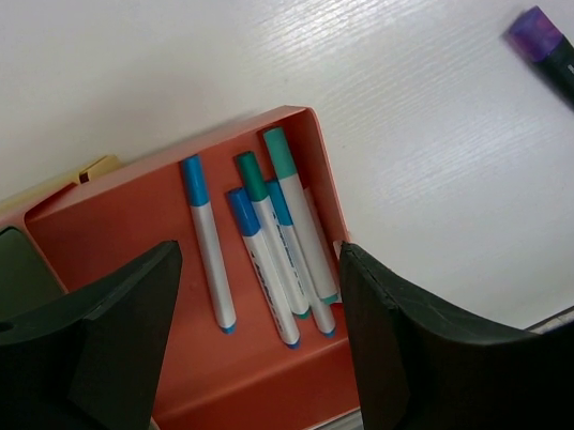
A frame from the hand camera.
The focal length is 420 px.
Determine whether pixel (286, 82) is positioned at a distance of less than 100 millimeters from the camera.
no

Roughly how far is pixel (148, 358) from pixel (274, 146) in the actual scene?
The distance is about 156 millimeters.

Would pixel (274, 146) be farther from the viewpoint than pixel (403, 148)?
no

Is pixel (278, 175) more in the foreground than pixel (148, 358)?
no

